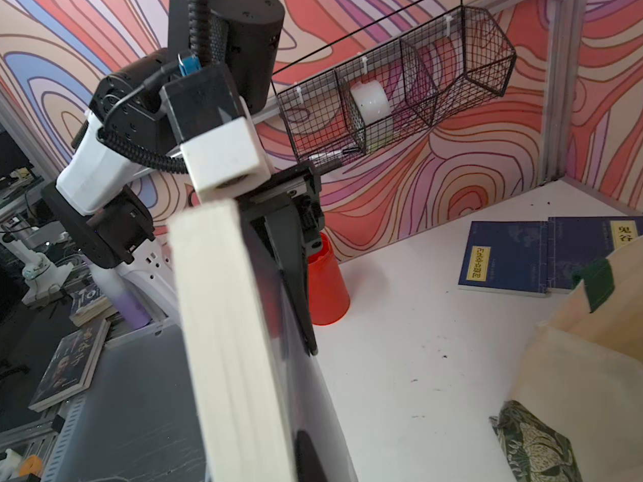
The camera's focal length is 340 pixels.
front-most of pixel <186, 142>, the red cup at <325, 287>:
pixel <186, 142>
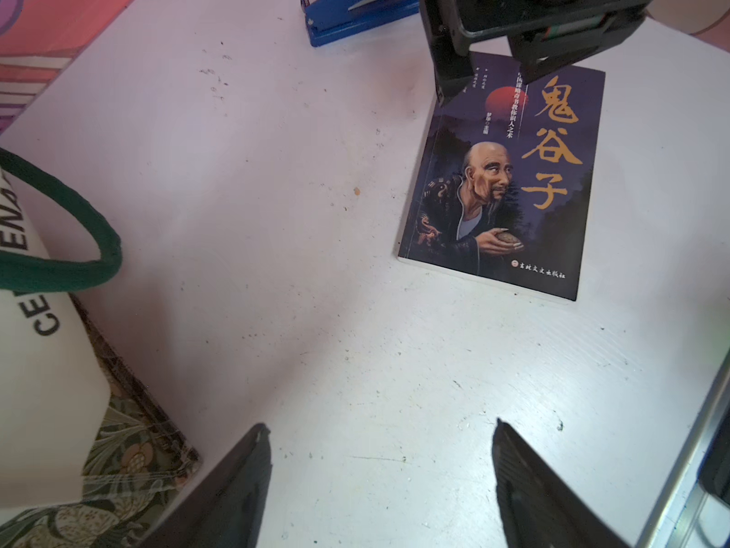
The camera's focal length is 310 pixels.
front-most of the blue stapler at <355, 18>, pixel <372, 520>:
pixel <372, 520>
